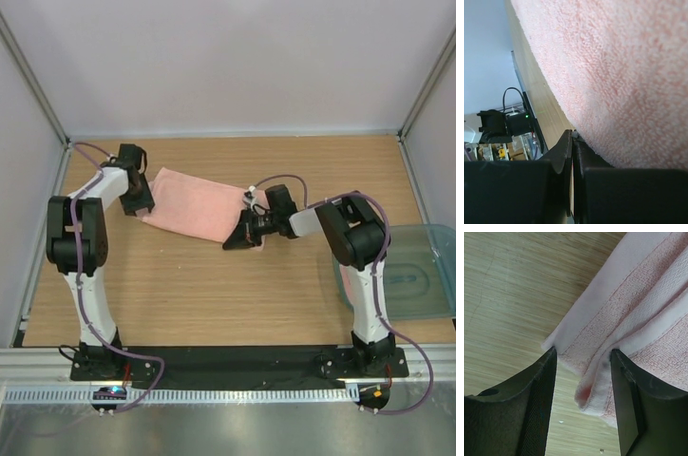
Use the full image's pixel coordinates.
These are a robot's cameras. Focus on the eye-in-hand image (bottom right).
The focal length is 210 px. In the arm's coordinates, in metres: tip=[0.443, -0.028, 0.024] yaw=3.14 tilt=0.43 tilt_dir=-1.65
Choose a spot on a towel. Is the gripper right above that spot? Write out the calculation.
Towel: at (687, 293)
Going straight down, the gripper lands at: (584, 348)
Offset right in the picture ≈ 0.066 m
Offset up in the picture ≈ 0.042 m
Picture right, in the arm's axes = (cos(yaw), sin(yaw)) = (cos(3.14), sin(3.14)) = (-1.000, 0.002)
Picture up, in the arm's axes = (-sin(yaw), cos(yaw)) = (-0.002, -1.000)
Move = offset right · picture right + offset up · picture up = 0.066 · (-1.000, 0.002) + 0.042 · (-0.002, -1.000) = (-0.066, -0.042) m
Goal = tip + move = (0.443, -0.028) + (-0.066, -0.042) = (0.377, -0.070) m
Distance to move = √((-0.066)² + (-0.042)²) = 0.078 m
Lined up (within 0.02 m)? 0.078 ≥ 0.02, so no
